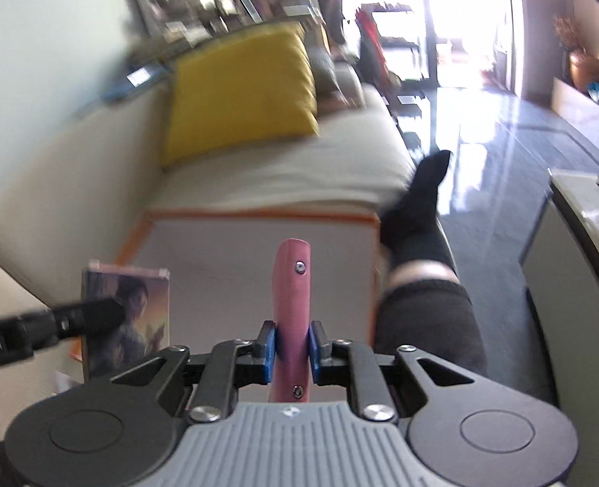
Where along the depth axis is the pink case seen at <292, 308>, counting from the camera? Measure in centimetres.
11.7 cm
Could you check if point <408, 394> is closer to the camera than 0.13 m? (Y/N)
Y
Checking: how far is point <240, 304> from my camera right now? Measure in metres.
0.361 m
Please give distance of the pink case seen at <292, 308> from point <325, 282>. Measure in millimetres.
240 mm
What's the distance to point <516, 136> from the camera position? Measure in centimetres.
134.8 cm
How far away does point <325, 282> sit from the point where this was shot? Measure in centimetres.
35.4 cm
